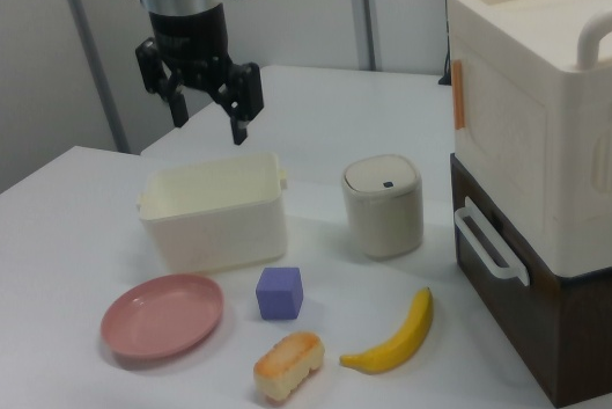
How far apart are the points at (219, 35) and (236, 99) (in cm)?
8.6
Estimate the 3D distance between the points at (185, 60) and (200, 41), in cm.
2.7
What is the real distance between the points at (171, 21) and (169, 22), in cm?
0.3
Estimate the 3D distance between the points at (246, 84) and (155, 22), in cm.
10.8
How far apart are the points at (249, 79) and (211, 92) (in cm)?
5.0
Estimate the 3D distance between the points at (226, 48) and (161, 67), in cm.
10.4
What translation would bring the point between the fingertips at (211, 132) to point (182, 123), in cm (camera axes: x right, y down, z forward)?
-3.6, -1.2, 0.5
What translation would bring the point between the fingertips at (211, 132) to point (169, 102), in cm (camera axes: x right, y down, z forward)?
-4.3, -3.1, -2.4
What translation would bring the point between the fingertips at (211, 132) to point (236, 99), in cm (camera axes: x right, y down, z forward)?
3.7, -3.2, -4.4
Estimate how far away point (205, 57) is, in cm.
72.3
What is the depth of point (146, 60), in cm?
77.8
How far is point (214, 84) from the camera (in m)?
0.761
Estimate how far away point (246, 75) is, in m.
0.738
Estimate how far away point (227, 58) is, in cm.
74.9
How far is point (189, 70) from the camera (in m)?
0.761
